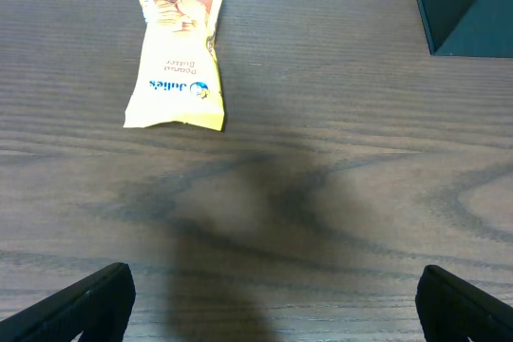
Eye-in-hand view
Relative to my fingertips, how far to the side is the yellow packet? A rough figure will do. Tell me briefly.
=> Estimate: 6 centimetres left.
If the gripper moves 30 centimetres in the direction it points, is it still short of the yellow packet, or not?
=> nope
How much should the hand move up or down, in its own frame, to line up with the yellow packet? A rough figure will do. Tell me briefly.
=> 3 centimetres up relative to the gripper axis.
